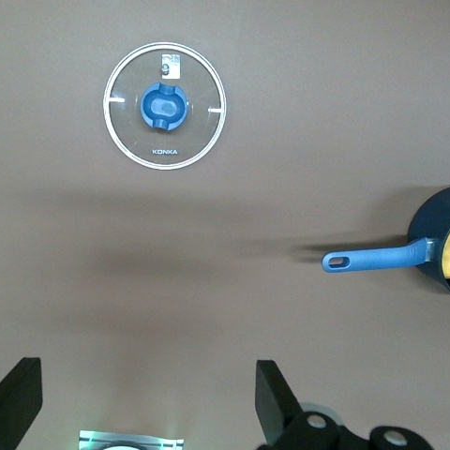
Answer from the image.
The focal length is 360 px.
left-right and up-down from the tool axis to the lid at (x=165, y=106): left by 1 mm; up by 192 mm
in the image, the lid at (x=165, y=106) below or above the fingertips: above
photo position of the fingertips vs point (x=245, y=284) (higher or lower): lower
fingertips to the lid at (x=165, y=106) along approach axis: 320 mm
